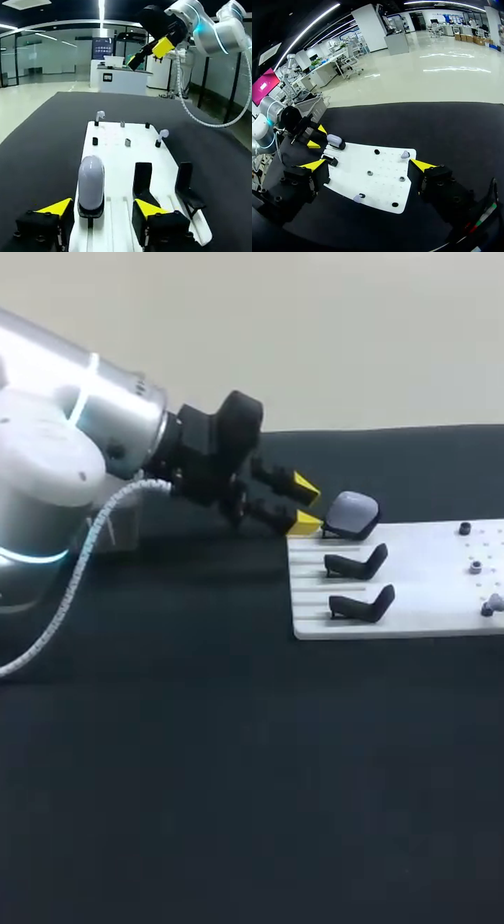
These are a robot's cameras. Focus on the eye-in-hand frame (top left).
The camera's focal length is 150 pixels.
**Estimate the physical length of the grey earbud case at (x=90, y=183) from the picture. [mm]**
50 mm

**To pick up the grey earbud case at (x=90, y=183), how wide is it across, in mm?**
22 mm

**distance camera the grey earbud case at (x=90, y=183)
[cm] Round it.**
13 cm

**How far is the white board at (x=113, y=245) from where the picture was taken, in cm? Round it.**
12 cm

